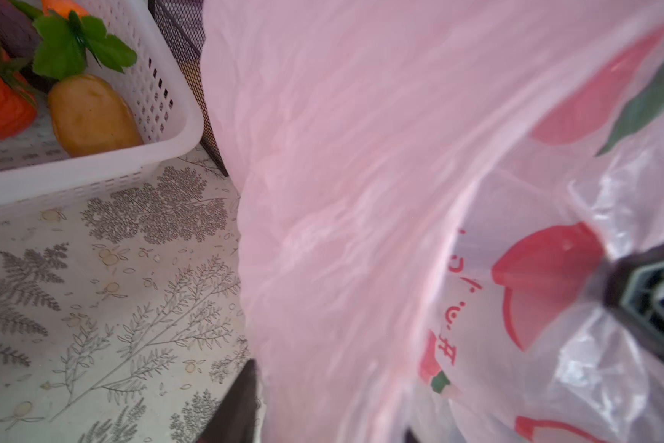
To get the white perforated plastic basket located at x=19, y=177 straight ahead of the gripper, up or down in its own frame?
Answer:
up
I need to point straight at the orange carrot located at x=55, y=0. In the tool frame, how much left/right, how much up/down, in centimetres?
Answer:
23.0 cm left, then 15.7 cm up
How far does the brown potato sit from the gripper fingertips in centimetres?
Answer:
25.5 cm
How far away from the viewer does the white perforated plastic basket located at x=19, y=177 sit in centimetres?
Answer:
14.3 cm
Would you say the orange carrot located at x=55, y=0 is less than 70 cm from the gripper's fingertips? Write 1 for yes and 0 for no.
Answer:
1
